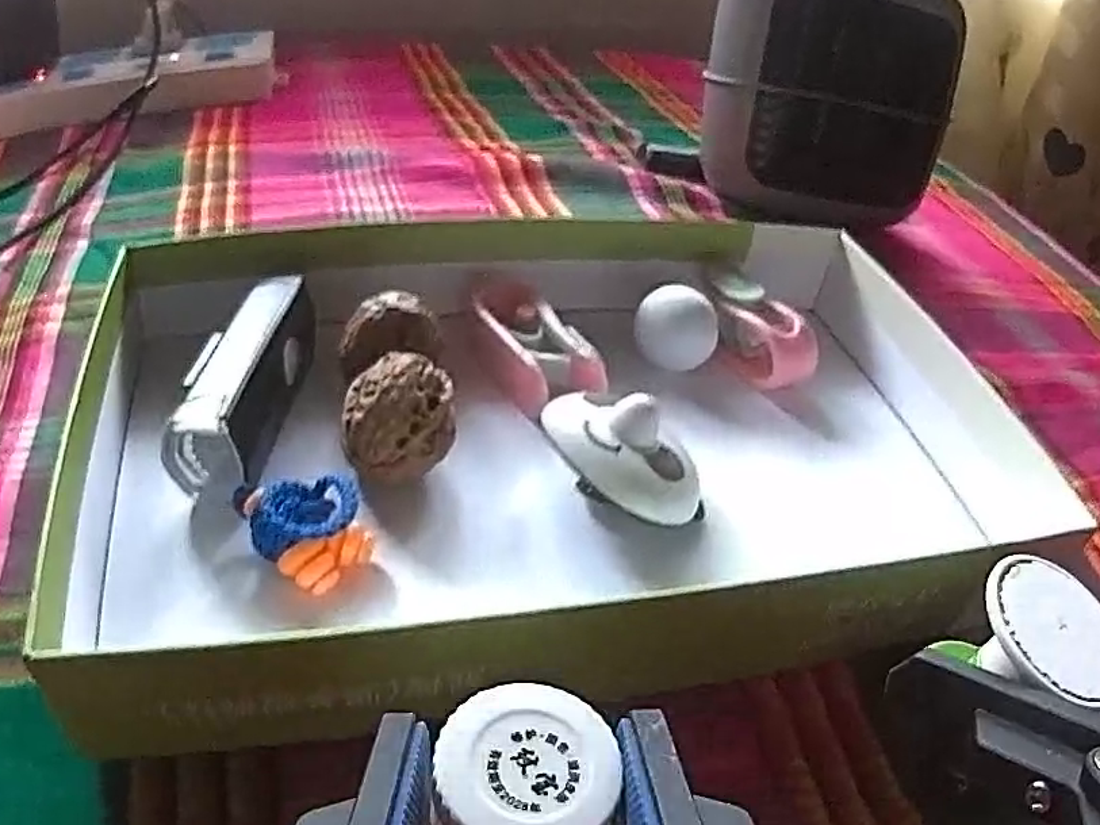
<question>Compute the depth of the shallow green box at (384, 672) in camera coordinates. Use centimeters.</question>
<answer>~14 centimeters</answer>
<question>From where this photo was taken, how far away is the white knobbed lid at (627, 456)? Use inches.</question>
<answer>~8 inches</answer>
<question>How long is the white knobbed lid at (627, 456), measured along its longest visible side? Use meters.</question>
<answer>~0.04 meters</answer>
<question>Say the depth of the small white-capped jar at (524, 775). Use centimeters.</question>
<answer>~11 centimeters</answer>
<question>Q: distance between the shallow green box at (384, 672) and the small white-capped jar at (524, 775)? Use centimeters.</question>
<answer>~4 centimeters</answer>
